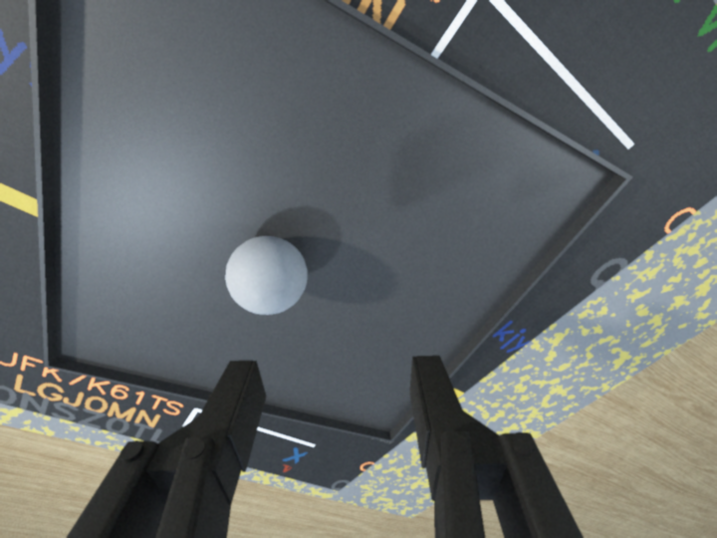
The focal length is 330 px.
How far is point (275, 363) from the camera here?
230 millimetres

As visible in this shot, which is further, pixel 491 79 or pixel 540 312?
pixel 540 312

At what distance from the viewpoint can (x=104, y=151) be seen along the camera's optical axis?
14.9 centimetres

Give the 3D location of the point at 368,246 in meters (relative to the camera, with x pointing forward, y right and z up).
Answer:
(0.183, 0.006, 0.013)

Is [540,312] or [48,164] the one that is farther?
[540,312]

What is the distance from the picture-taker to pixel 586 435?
1752 mm

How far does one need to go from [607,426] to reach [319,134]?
224.0cm

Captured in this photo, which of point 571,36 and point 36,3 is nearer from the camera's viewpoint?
point 36,3

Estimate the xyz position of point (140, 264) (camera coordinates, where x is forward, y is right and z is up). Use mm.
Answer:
(182, -121, 2)

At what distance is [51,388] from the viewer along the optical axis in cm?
23.6

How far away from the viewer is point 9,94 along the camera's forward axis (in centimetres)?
13.8

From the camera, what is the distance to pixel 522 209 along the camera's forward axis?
0.18m

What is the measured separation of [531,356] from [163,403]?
28.4 cm

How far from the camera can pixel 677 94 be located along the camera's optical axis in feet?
0.50

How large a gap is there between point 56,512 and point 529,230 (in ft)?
9.57

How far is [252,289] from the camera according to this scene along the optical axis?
14.7 cm

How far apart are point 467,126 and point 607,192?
0.08 metres
